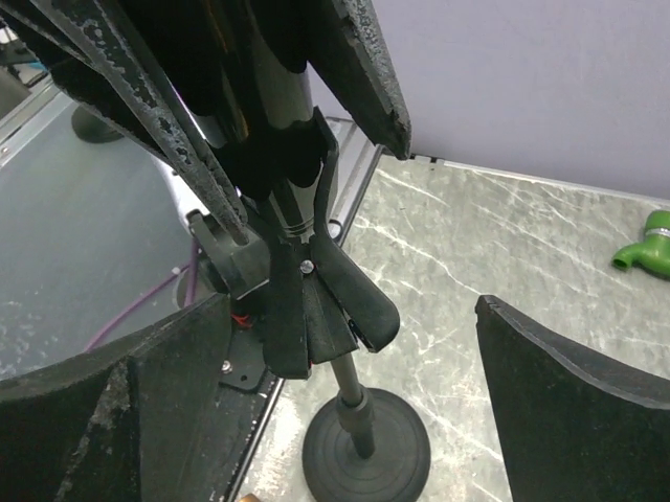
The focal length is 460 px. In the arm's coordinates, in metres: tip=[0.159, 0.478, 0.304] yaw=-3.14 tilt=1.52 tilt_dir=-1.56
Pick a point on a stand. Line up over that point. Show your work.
Stand: at (367, 447)
Where the gripper would land: (350, 306)
Gap right in the picture ≈ -0.003 m
Gap up in the picture ≈ 0.016 m, ignoring height (the point only appears below the landing spot because of the viewpoint)
Picture right, in the arm's axes = (cos(yaw), sin(yaw)) = (cos(-3.14), sin(-3.14)) = (-1.000, -0.002)
Picture up, in the arm's axes = (-sin(yaw), cos(yaw)) = (0.002, -1.000)
Move = gap right × picture right + gap up × picture up = -0.003 × (-1.000, -0.002) + 0.016 × (0.002, -1.000) = (0.003, -0.016) m
New position = tip + move = (0.159, 0.478) + (0.003, -0.016) = (0.162, 0.462) m
Distance to move = √(0.003² + (-0.016)²) = 0.016 m
Already lined up (within 0.02 m)? 0.016 < 0.02, so yes
